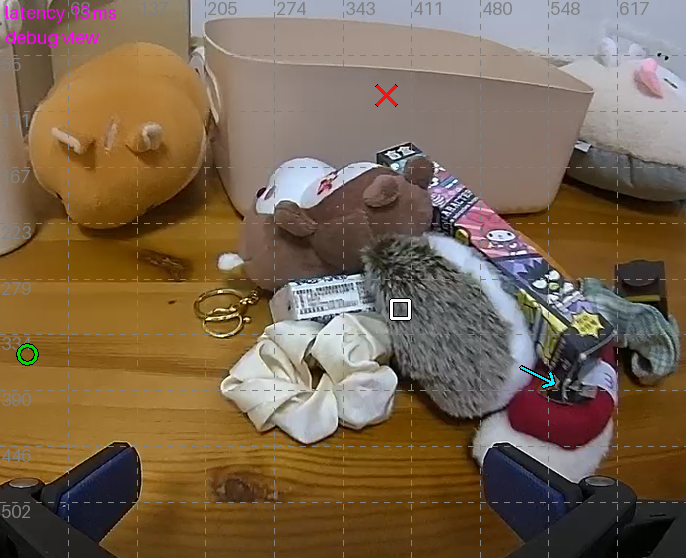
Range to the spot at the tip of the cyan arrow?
That's 8.1 in.
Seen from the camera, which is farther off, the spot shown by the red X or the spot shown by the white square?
The spot shown by the red X is the farther one.
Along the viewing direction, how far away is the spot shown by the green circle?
9.4 in.
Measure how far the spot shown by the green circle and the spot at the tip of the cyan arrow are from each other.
That's roughly 9.9 in.
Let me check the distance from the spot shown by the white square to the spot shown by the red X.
~6.0 in
